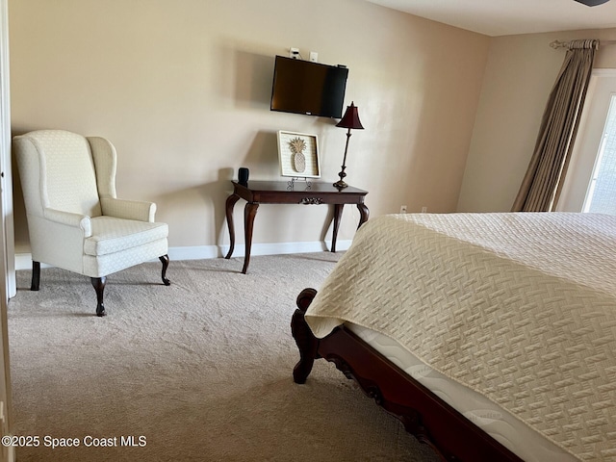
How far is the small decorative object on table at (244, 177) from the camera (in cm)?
372.9
